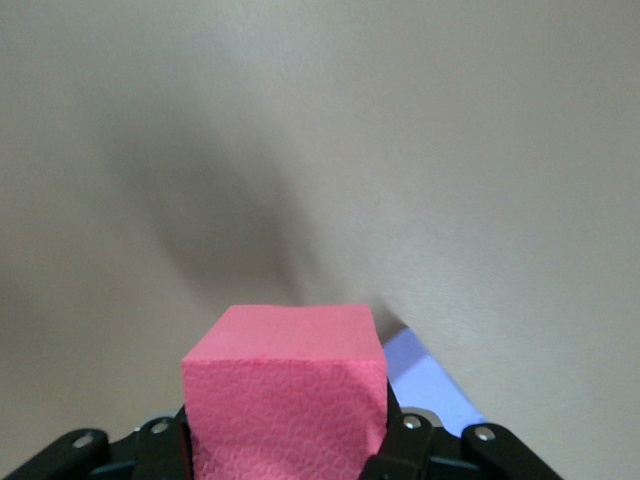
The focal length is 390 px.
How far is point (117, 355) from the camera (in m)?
0.284
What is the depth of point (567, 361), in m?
0.282
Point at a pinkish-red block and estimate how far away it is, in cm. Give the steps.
Position in the image: (285, 382)
Edges: (185, 394), (386, 391)
Size in pixels = √((386 − 185)² + (394 − 391)²) = 201 px
Real size ≈ 6.1 cm
Depth = focal length × real size ÷ size in pixels = 390 × 6.1 ÷ 201 = 11.8 cm
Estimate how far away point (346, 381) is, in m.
0.115
